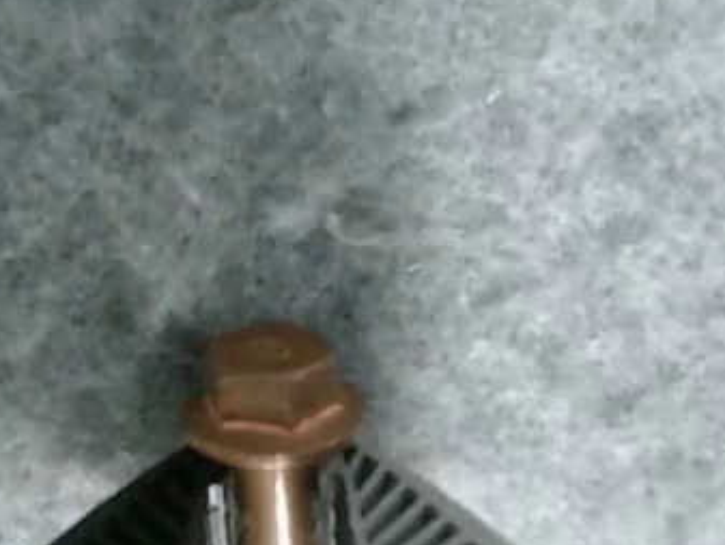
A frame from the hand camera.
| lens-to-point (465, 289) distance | 11.7 centimeters |
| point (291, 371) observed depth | 10.5 centimeters |
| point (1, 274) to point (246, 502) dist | 3.8 centimeters |
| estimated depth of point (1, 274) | 10.8 centimeters |
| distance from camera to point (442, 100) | 11.1 centimeters |
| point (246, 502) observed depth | 11.1 centimeters |
